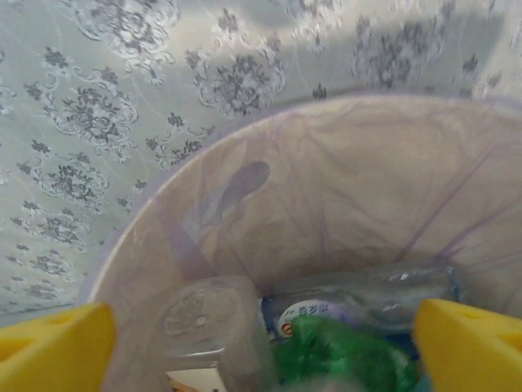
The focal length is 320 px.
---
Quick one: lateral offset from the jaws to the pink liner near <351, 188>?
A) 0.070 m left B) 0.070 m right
B

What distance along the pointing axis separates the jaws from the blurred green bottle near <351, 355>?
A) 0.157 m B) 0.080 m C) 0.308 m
B

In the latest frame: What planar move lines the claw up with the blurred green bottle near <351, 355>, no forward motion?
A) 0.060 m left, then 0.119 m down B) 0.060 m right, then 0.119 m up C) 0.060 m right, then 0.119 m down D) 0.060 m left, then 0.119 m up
C

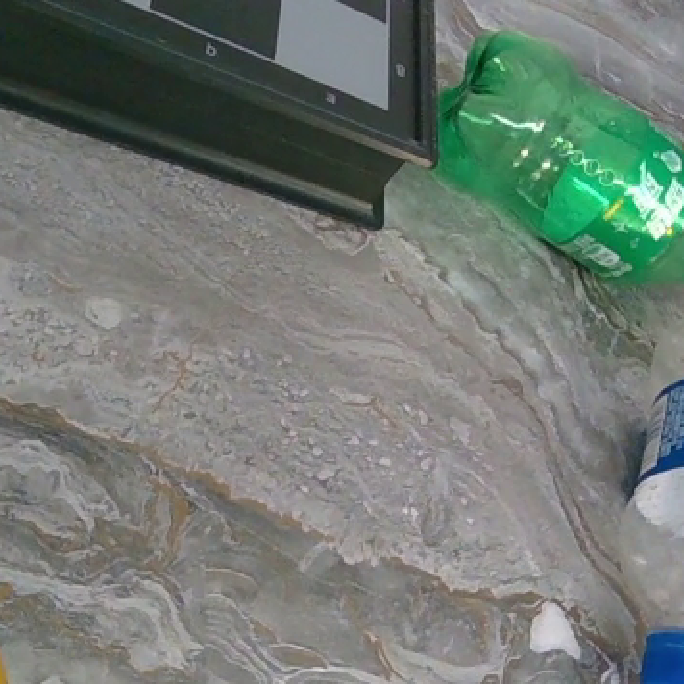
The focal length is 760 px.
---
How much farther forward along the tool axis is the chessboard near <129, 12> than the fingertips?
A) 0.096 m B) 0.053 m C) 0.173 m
C

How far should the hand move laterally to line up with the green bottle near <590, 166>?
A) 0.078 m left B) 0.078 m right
B

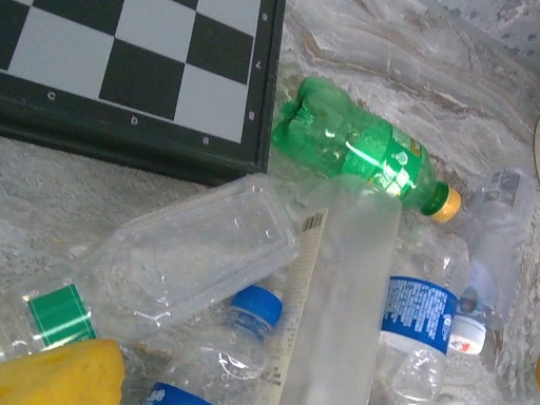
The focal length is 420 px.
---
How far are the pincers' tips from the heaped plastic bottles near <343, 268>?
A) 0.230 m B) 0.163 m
B

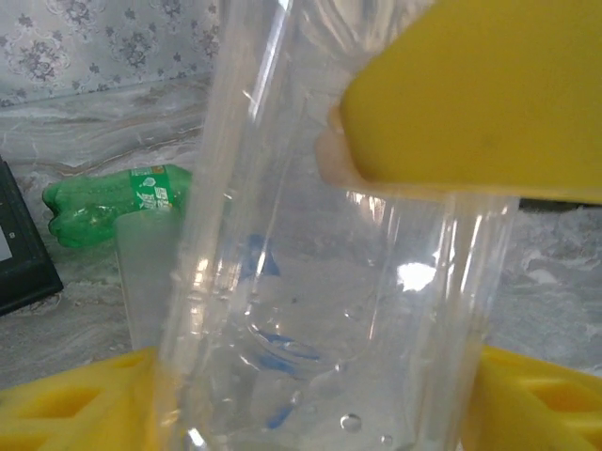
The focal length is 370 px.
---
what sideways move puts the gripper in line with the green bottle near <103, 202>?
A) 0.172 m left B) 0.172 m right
A

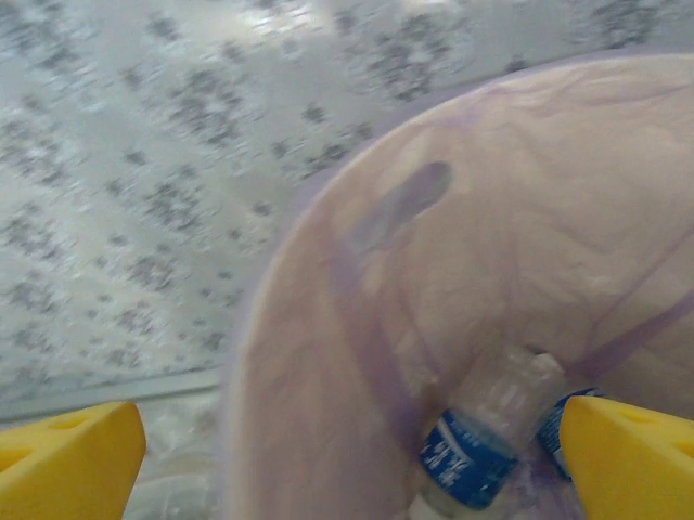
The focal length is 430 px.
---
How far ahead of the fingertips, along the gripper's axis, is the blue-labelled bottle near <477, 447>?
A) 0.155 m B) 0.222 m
A

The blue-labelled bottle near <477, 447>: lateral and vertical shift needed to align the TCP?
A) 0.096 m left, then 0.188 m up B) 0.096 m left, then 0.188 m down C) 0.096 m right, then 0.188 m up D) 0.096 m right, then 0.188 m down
D

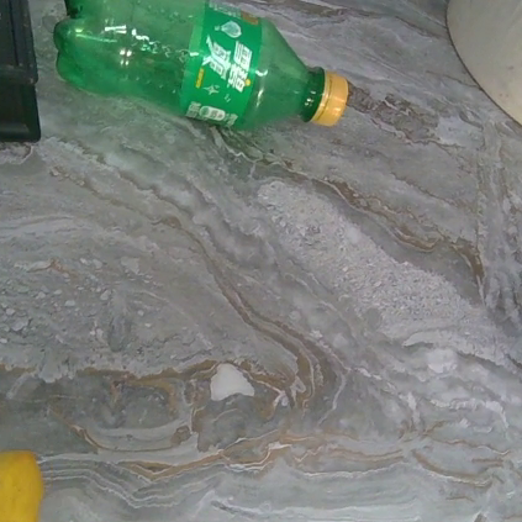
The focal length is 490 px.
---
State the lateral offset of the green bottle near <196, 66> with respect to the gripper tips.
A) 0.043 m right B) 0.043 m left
B

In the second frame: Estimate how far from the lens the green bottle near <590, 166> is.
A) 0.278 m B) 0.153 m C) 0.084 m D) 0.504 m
A

